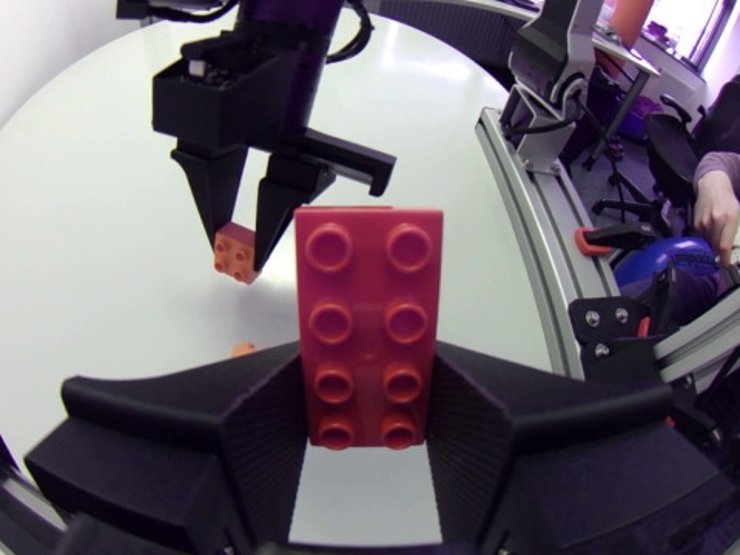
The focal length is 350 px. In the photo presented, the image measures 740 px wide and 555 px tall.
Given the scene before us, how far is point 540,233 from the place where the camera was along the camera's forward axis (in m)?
0.293

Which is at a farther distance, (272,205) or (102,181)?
(102,181)

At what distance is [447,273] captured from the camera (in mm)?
303

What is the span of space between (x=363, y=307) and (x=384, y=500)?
193mm

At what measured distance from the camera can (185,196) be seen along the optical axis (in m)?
0.308

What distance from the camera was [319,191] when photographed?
18.4 centimetres

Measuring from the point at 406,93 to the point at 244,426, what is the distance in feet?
1.624

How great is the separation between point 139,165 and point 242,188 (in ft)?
0.466

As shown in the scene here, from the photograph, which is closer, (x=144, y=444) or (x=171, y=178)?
(x=144, y=444)

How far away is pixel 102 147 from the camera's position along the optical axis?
0.330 m

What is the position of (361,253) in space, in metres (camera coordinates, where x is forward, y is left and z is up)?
(0.077, 0.002, 0.005)

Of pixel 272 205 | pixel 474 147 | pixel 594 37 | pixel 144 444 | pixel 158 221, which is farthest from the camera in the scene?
pixel 594 37

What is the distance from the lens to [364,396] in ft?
0.280

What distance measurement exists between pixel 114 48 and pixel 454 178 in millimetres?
757

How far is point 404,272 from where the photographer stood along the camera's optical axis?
75 mm

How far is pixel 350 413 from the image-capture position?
0.284 feet

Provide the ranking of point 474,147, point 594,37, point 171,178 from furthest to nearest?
point 594,37 → point 474,147 → point 171,178

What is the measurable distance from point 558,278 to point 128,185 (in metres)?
0.436

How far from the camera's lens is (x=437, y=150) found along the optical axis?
1.271 feet

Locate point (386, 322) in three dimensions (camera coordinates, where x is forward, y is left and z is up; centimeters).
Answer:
(7.8, -0.4, -1.0)

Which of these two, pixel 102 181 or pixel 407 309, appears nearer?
pixel 407 309

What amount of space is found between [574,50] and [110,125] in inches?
22.20

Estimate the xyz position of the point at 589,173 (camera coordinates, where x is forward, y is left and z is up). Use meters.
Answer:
(1.620, -1.237, 0.557)
